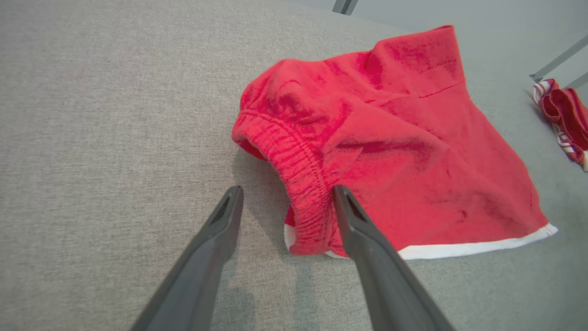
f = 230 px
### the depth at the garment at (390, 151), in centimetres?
Approximately 13.5 cm.

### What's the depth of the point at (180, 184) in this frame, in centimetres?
Approximately 14.9 cm.

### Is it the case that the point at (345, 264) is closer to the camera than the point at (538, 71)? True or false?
True.

